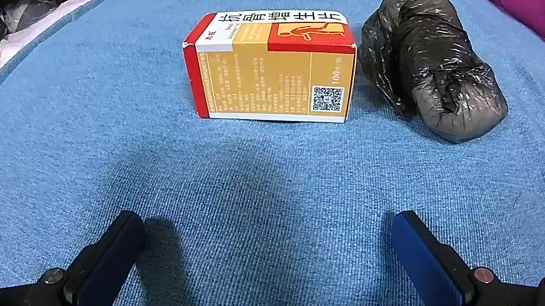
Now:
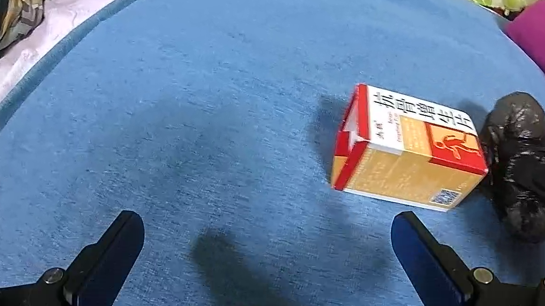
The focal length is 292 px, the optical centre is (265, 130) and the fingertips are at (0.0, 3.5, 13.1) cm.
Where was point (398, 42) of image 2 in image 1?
out of view
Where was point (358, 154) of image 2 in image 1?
[196, 65]
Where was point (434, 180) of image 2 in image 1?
[295, 76]
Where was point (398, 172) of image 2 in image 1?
[248, 76]
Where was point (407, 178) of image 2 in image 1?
[262, 81]
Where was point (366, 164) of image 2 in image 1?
[208, 76]
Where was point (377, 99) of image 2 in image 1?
[221, 19]
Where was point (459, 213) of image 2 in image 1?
[365, 123]
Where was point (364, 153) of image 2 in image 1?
[199, 63]
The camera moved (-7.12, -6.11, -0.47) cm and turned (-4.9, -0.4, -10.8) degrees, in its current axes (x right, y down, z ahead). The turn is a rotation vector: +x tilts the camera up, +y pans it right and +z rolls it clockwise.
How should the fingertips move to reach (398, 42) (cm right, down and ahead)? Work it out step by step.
In image 1: out of view, so can't triangulate
Estimated depth ≈ 27.3 cm
Right of the camera ≈ 14.0 cm
Down from the camera ≈ -9.2 cm
From the fingertips = (right, down, depth) - fingertips = (14.0, -9.2, 27.3) - (0.0, 3.5, 13.1) = (14.0, -12.7, 14.2) cm
Is that point where the fingertips would close? no
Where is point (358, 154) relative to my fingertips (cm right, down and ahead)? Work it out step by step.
In image 1: (196, 65)
Lens distortion: small
Corrected for the turn = (196, 65) rotated by (4.9, 0.4, 10.8) degrees = (213, 26)
Disparity in x = 213 - 358 = -145 px
Pixels from centre = 213 - 265 = -52 px
Depth = (focal length * move right - pixels from centre * move ahead) / disparity = (292 * (-7.12) - (-52) * (-0.47)) / (-145) = (-2079.04 - 24.44) / (-145) = -2103.48 / (-145) = 14.5 cm
Right of the camera ≈ 4.8 cm
Down from the camera ≈ 1.3 cm
From the fingertips = (right, down, depth) - fingertips = (4.8, 1.3, 14.5) - (0.0, 3.5, 13.1) = (4.8, -2.2, 1.4) cm
Is that point where the fingertips would close? no
